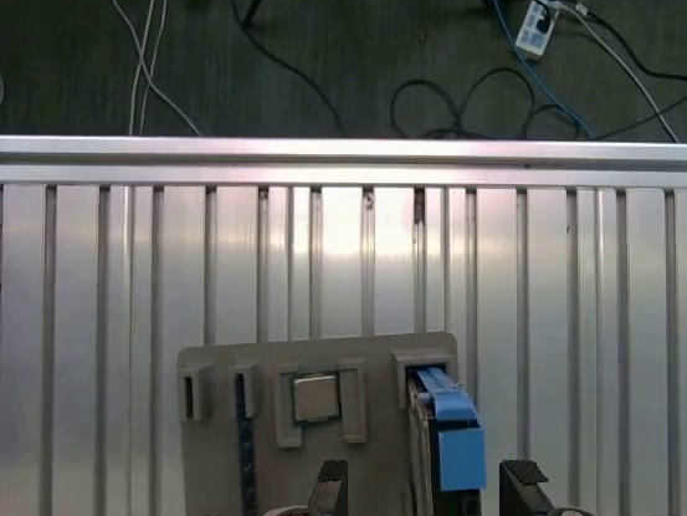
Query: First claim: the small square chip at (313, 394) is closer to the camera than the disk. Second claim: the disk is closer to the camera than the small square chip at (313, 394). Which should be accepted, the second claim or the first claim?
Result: the second claim
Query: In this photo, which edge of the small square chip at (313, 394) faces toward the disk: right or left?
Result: right
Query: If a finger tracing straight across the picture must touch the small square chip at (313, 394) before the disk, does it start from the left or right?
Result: left
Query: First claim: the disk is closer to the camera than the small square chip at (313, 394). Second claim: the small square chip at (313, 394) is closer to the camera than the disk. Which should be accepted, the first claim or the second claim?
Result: the first claim
